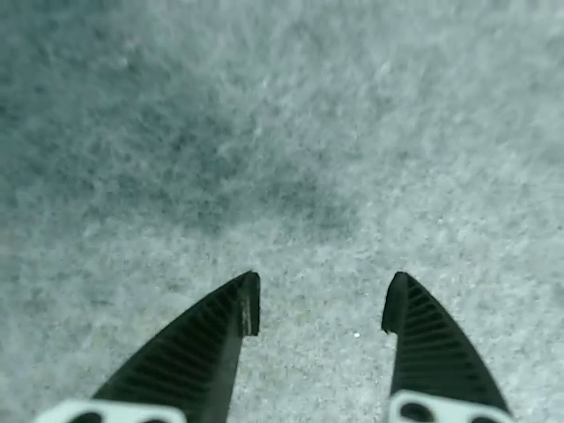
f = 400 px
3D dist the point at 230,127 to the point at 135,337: 8.7 cm
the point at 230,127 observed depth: 13.0 cm
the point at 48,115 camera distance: 12.7 cm
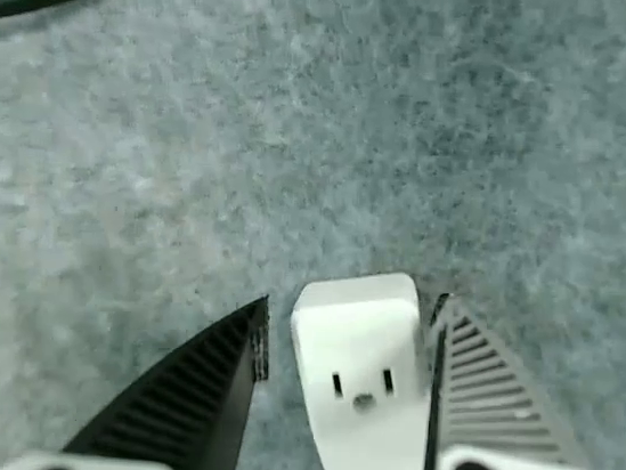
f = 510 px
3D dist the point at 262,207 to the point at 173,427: 6.0 cm
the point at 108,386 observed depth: 15.0 cm
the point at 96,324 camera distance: 14.5 cm
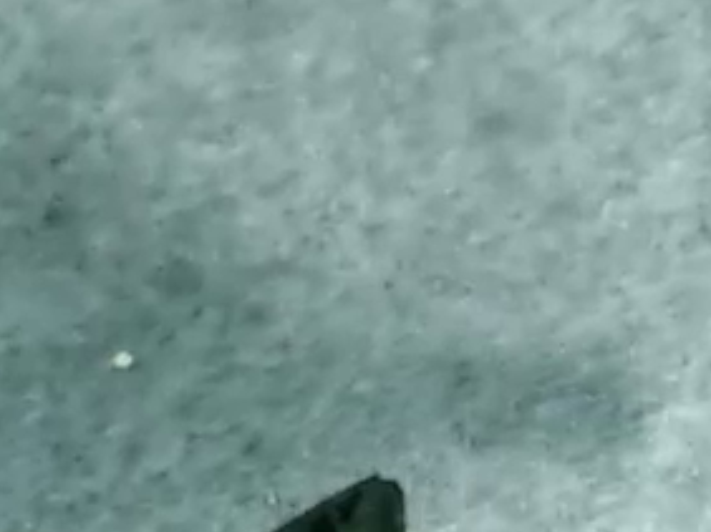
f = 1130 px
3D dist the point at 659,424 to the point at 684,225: 2.5 cm
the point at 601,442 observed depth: 13.8 cm
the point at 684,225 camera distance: 13.3 cm
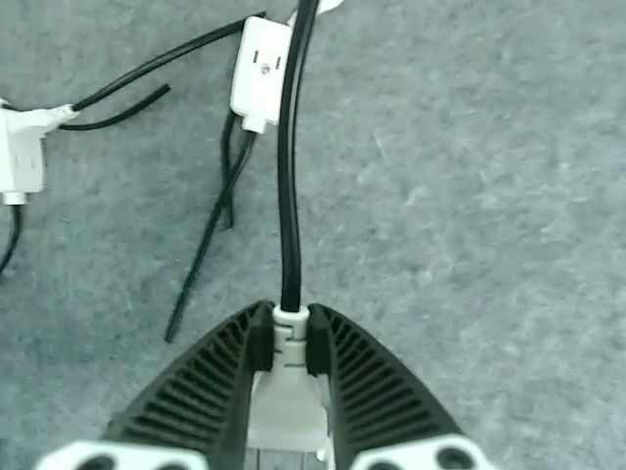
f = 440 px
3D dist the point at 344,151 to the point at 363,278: 7.0 cm
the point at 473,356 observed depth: 21.8 cm
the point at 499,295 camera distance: 21.7 cm
